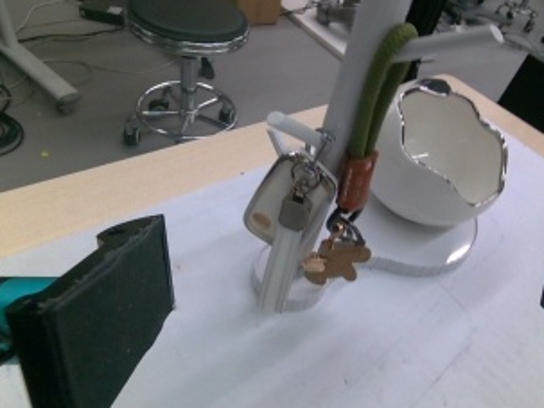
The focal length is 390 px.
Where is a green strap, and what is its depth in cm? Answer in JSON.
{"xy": [385, 76], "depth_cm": 17.1}
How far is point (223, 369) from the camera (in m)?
0.24
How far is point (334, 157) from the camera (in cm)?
20.2
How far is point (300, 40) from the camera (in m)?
2.13
